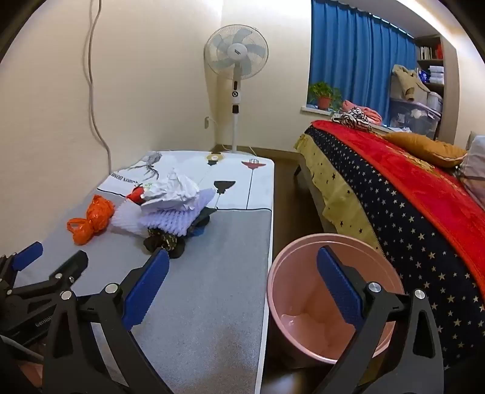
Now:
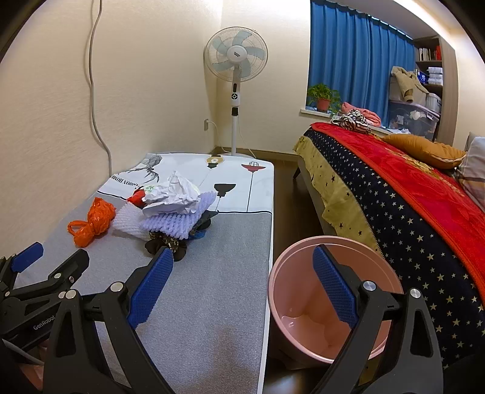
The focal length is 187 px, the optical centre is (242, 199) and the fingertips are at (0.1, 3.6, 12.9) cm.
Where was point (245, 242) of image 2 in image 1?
[244, 239]
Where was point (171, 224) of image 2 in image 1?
[169, 221]
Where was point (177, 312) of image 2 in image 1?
[175, 311]
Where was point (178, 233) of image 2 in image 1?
[176, 230]
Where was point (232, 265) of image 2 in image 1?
[230, 263]
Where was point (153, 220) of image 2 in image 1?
[151, 217]
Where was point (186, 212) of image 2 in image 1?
[184, 208]
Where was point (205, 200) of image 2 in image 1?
[204, 197]
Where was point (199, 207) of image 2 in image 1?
[198, 204]
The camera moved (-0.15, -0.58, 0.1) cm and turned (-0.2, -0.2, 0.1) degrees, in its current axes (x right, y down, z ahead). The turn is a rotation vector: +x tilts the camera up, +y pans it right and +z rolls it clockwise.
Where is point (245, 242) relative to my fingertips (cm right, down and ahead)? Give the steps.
Match in image 1: (244, 239)
Lens distortion: small
Corrected for the turn = (244, 239) rotated by (0.2, 0.2, -0.1) degrees = (245, 238)
Disparity in y = 238 - 242 = -4 px, too small to triangulate
Depth ~ 30.9 cm
Right of the camera ~ 0.5 cm
Down from the camera ~ 7.3 cm
From the fingertips = (right, down, depth) - fingertips = (0.5, 7.3, 30.9) - (0.1, 3.6, 12.9) = (0.4, 3.7, 18.0) cm
Is that point where the fingertips would close? no
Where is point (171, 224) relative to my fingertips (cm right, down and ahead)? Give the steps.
Match in image 1: (169, 221)
Lens distortion: small
Corrected for the turn = (169, 221) rotated by (0.2, 0.2, -0.1) degrees = (170, 220)
Disparity in y = 220 - 224 = -4 px, too small to triangulate
Depth ~ 25.1 cm
Right of the camera ~ -10.1 cm
Down from the camera ~ 3.6 cm
From the fingertips = (right, down, depth) - fingertips = (-10.1, 3.6, 25.1) - (0.1, 3.6, 12.9) = (-10.2, 0.0, 12.2) cm
Is that point where the fingertips would close? no
